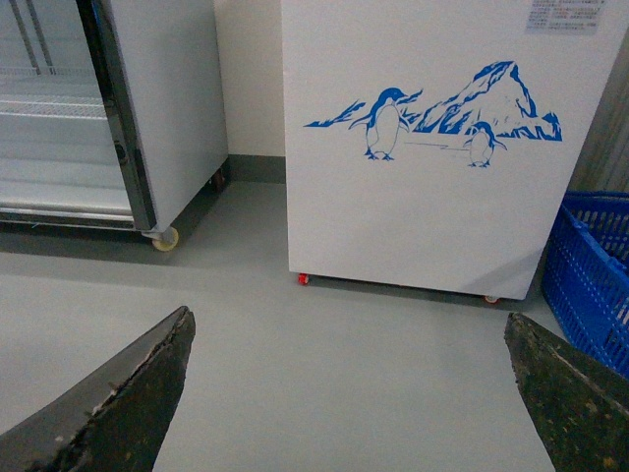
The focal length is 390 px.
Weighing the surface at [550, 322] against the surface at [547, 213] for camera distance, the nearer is the surface at [547, 213].
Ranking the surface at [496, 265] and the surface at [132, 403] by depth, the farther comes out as the surface at [496, 265].
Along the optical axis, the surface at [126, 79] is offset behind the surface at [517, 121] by 10.6 cm.
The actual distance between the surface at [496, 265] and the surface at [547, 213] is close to 13.6 cm.
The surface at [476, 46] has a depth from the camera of 58.3 cm.
